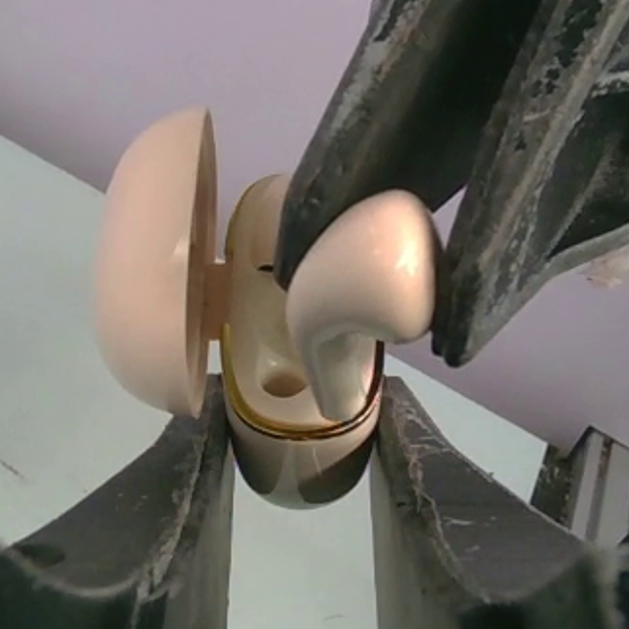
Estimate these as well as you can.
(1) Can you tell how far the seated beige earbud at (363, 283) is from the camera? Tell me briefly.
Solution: Somewhere near 8.2 centimetres.
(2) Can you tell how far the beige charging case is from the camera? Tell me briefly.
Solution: Somewhere near 10.3 centimetres.
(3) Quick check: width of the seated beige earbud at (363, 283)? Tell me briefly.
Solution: Around 1.4 centimetres, I'd say.
